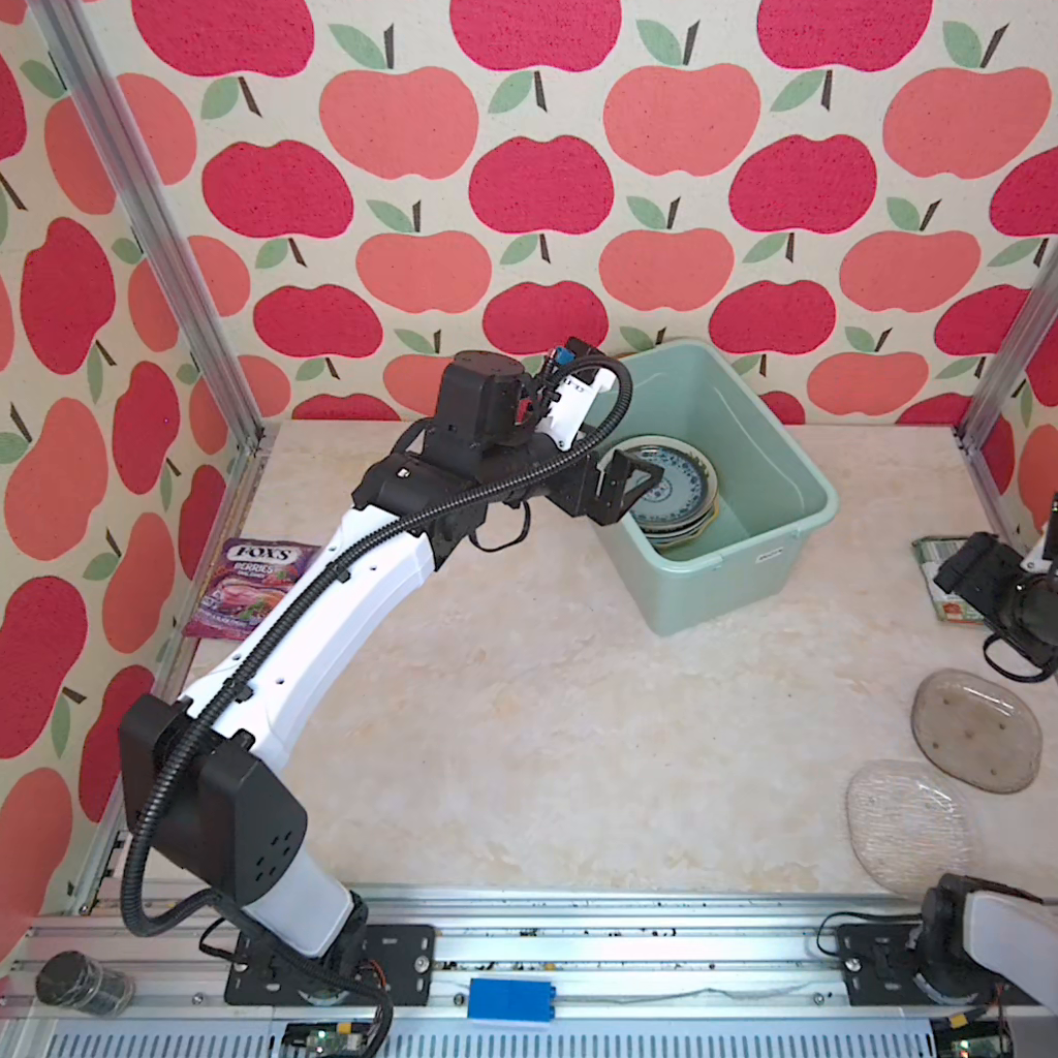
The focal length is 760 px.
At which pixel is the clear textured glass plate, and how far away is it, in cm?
(872, 807), 85.4 cm
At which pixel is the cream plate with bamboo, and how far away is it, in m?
(701, 528), 1.073 m
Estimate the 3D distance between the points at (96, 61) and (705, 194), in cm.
71.8
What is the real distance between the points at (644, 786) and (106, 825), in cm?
63.6
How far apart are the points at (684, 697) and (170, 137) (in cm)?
92.2
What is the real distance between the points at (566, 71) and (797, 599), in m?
0.720
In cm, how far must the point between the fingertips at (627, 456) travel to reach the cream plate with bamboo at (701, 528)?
35.7
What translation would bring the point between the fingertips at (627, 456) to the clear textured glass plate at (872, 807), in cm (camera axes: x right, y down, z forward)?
28.4, 39.0, 10.3
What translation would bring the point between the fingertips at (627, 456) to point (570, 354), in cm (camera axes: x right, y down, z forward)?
-5.6, -8.0, -10.8
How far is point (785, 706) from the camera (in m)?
0.940
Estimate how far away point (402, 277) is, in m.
1.069
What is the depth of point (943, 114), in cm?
90.8
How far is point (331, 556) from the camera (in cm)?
51.5
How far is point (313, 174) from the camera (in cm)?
95.6
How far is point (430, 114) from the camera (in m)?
0.904
